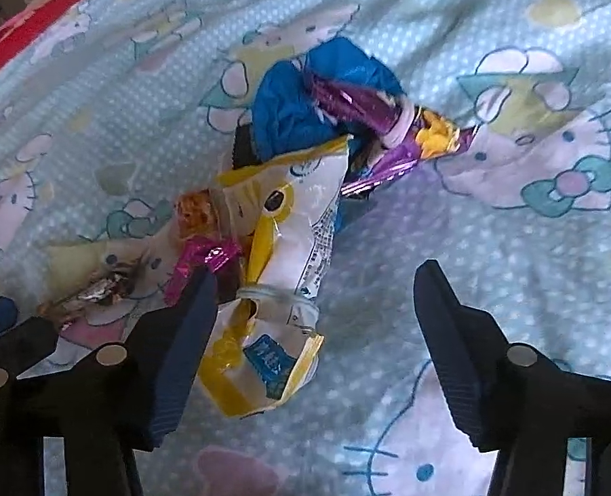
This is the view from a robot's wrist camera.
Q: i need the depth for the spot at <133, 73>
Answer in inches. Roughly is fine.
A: 10 in
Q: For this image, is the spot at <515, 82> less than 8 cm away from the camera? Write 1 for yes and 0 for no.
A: 0
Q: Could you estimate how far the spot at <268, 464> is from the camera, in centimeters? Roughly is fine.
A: 14 cm
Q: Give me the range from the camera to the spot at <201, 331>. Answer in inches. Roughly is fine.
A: 4 in
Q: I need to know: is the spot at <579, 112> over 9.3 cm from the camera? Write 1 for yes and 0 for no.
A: 1
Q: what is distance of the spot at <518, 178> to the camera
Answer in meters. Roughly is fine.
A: 0.17 m
